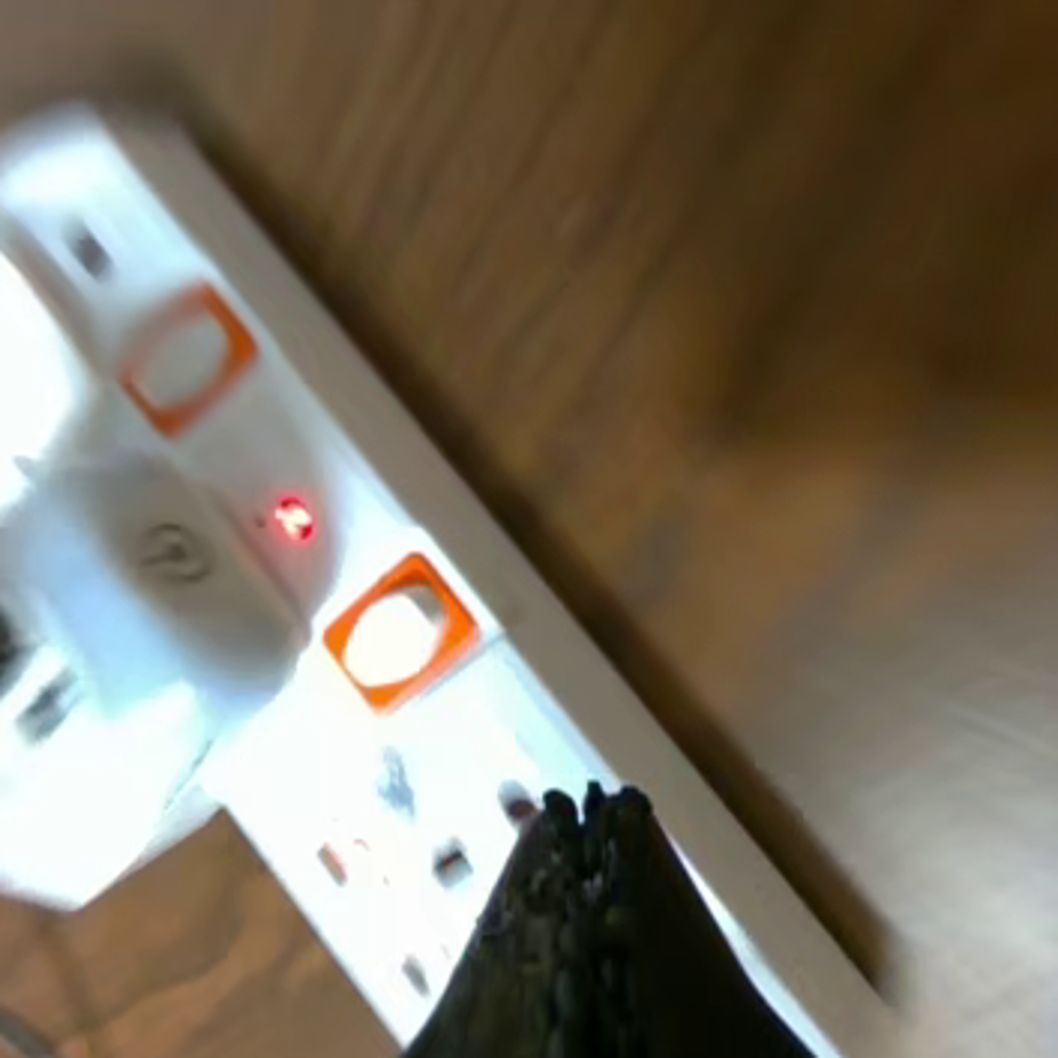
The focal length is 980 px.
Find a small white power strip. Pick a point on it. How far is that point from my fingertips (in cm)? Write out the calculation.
Where the fingertips would meet: at (552, 892), depth ~ 9.5 cm
Small white power strip: at (106, 295), depth ~ 15.2 cm
Ahead = object depth - fingertip depth = 15.2 - 9.5 = 5.7 cm
Right of the fingertips ~ -7.0 cm
Down from the fingertips ~ -7.3 cm
Distance = sqrt(ahead**2 + right**2 + down**2) = sqrt(5.7**2 + (-7.0)**2 + (-7.3)**2) = 11.6 cm
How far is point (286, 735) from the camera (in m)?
0.15
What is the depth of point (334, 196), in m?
0.16
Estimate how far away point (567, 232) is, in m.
0.14
